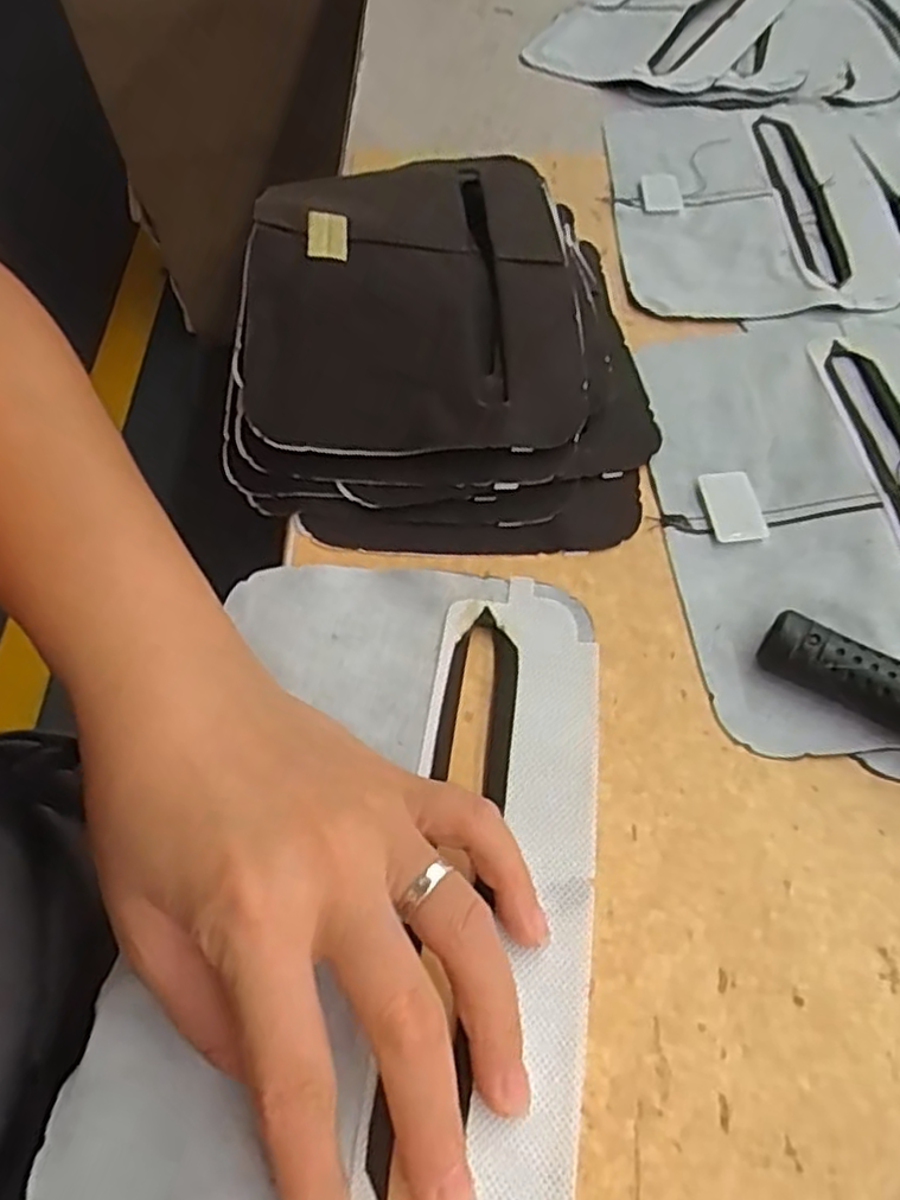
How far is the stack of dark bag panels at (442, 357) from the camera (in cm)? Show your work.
Edge pixels: (223, 433), (661, 433)
Physical size ≈ 18.2 cm
Size in pixels = 661 - 223 = 438 px
Focal length ≈ 800 px
Distance = focal length * physical size / size in pixels = 800 * 18.2 / 438 = 33.2 cm
